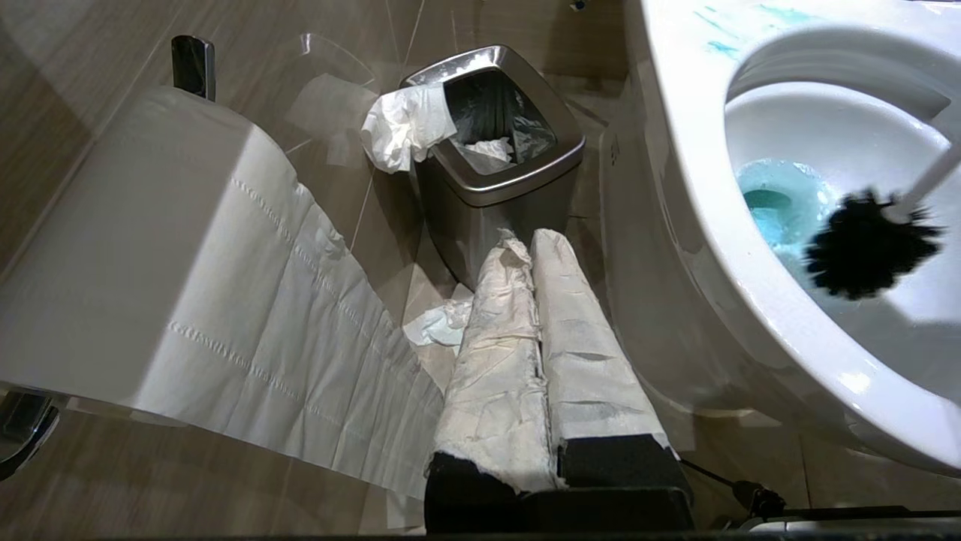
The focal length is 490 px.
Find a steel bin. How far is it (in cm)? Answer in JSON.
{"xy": [519, 176], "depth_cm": 55.5}
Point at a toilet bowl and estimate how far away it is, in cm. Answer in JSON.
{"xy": [698, 249], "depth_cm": 38.7}
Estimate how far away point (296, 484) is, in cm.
43.2
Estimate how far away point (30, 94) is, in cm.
18.8
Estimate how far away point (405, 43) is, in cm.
67.6
